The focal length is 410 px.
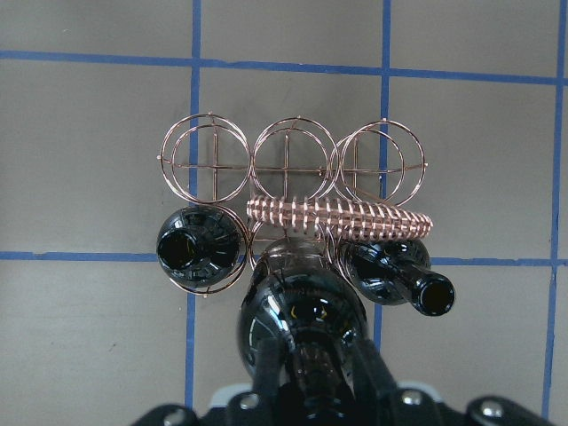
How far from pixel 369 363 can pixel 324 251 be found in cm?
27.9

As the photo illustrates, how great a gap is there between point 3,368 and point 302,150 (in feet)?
1.480

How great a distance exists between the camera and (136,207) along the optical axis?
497 millimetres

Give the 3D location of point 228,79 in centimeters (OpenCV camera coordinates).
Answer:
(-7.4, -15.9, 49.8)

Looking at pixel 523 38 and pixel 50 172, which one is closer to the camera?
pixel 50 172

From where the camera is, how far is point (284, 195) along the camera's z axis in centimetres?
50.6

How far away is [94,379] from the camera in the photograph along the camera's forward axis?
0.502 m

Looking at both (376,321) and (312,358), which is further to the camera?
(376,321)

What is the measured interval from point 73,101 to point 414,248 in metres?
0.421

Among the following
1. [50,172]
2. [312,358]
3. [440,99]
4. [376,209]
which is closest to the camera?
[312,358]

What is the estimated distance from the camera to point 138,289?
0.502 m

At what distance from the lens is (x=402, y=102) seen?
0.515 meters

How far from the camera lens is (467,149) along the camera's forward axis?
52.4cm

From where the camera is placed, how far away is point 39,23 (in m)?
0.479

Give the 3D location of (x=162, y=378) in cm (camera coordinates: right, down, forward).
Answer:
(-15.7, 20.9, 50.8)

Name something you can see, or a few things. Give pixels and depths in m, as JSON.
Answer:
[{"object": "woven handle bar", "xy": [337, 221], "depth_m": 0.194}, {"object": "held bottle", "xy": [302, 306], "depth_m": 0.195}]

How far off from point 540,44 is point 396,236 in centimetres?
48.0

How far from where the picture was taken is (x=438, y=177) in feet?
1.715
